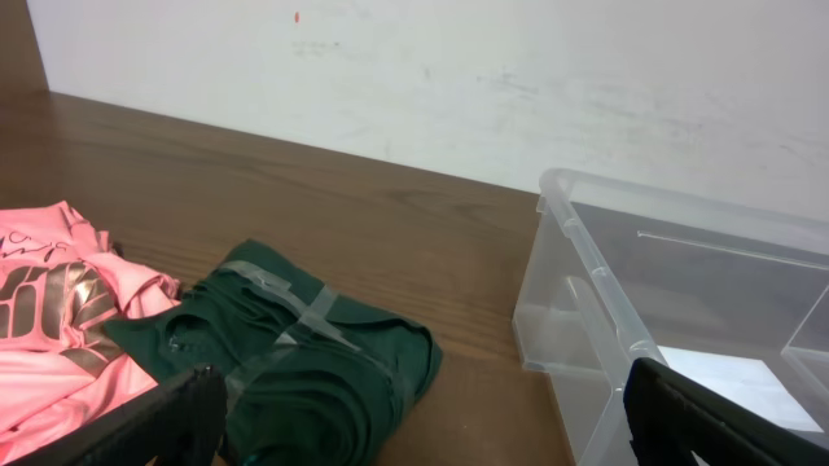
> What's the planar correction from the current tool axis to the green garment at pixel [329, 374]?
The gripper should go 0.044 m to the left and 0.088 m down.
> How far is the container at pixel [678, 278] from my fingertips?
About 0.355 m from the container.
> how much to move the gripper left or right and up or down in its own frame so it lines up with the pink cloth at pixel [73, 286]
To center the pink cloth at pixel [73, 286] on the tool axis, the gripper moves 0.206 m to the left and 0.066 m down.
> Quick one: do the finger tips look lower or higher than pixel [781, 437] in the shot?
The finger tips are higher in the shot.
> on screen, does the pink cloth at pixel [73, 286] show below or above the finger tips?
The pink cloth at pixel [73, 286] appears above the finger tips in the photo.
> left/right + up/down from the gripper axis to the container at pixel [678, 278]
In the gripper's frame, pointing the fingers straight at the container at pixel [678, 278] calls for a shift of 0.229 m to the right and 0.125 m down.
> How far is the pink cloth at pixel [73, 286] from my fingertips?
About 0.257 m from the pink cloth.
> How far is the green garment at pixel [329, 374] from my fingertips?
About 0.134 m from the green garment.
